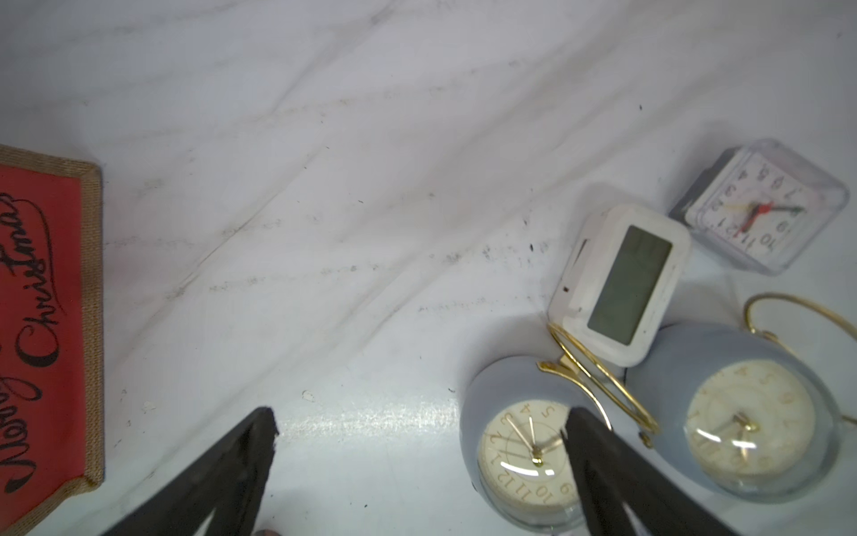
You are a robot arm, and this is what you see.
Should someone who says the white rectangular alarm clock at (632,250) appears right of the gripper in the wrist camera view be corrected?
No.

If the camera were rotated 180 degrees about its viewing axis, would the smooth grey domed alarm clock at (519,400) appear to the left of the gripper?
Yes.

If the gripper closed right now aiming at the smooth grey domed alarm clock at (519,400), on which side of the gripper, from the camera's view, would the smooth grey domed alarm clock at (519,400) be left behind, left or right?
Right.

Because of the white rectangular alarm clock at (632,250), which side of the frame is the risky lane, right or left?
Right.

